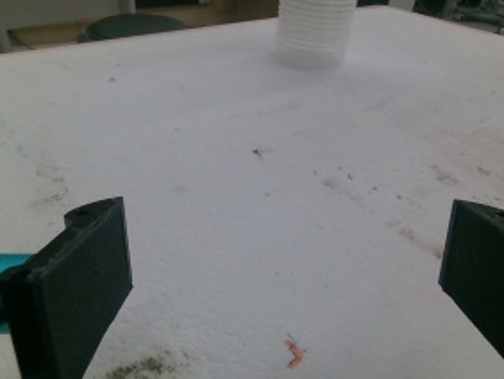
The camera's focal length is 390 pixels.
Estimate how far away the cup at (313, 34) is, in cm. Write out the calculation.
Real size ≈ 6.7 cm
Edge pixels: (277, 34), (349, 34)
Apparent size = 349 - 277 = 72 px
Depth = focal length × real size / apparent size = 390 × 6.7 / 72 = 36.3 cm
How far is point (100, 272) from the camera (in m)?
0.079
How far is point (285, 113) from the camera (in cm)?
29.9
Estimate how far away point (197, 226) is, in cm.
18.8
